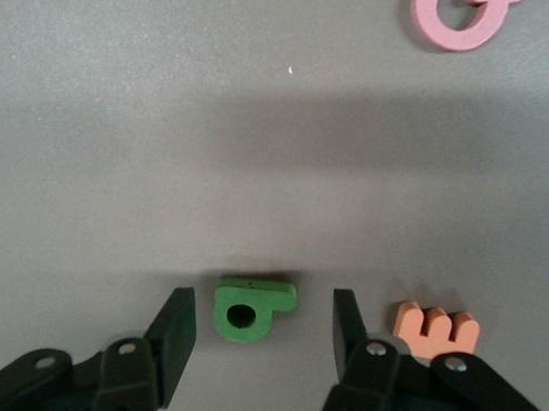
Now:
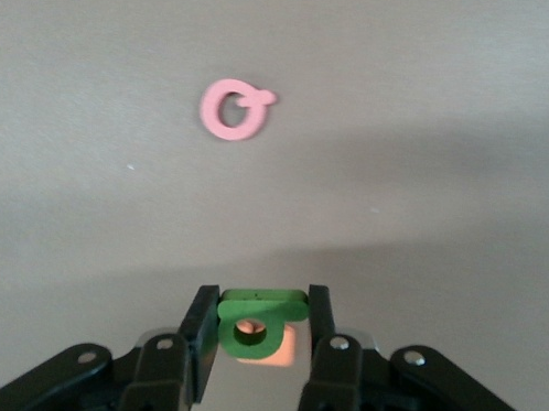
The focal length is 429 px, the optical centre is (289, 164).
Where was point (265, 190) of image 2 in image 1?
[476, 129]
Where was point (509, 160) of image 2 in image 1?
out of view
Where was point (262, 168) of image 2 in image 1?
[479, 97]
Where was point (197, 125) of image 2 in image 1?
[401, 22]
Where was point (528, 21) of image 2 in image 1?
out of view
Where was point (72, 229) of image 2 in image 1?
[194, 153]
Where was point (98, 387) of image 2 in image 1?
on the gripper
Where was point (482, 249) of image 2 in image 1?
out of view
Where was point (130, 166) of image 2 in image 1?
[291, 72]
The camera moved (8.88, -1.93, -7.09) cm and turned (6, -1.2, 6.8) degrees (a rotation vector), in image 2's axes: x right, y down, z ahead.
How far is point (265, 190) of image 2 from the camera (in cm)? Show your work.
Match in image 1: (476, 129)
Lens distortion: small
With the camera's turn undone = (476, 129) rotated by (-6, 1.2, -6.8) degrees = (483, 151)
Shift in x = 483 - 265 = 218 px
Pixels from centre = 483 - 289 = 194 px
Depth = (focal length * move right - pixels from centre * move ahead) / shift = (429 * 8.88 - 194 * (-7.09)) / 218 = (3809.52 - (-1375.46)) / 218 = 5184.98 / 218 = 23.8 cm
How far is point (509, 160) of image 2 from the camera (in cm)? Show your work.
Match in image 1: out of view, so can't triangulate
Estimated depth: about 23.6 cm
